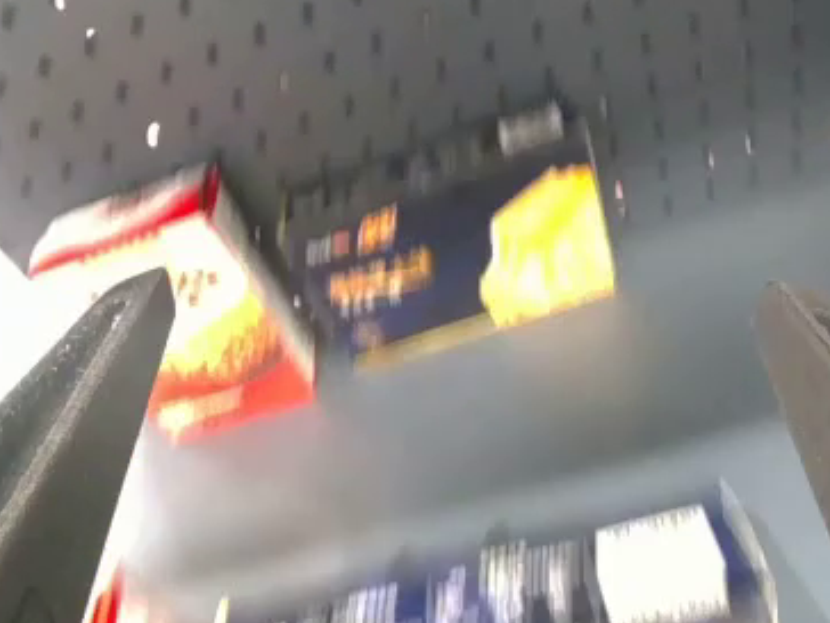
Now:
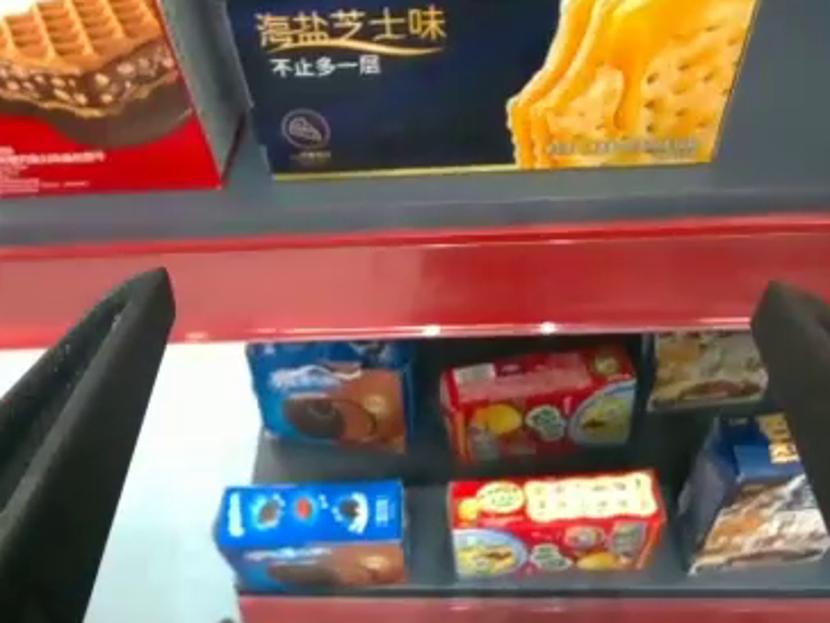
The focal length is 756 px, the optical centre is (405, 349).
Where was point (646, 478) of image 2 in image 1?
out of view
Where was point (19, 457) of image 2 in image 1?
on the gripper
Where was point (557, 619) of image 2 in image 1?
out of view
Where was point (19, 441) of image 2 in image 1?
on the gripper
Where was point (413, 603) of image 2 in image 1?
out of view
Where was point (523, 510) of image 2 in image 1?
out of view
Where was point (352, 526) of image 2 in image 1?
out of view
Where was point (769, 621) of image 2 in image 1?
out of view
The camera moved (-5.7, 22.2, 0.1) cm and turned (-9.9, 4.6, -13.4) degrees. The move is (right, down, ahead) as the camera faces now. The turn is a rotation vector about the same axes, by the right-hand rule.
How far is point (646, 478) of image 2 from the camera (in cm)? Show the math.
In image 1: out of view, so can't triangulate
Depth by eye ≈ 53.8 cm
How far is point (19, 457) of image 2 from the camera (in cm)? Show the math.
In image 1: it moves with the camera, so can't triangulate
Depth by eye ≈ 9.0 cm
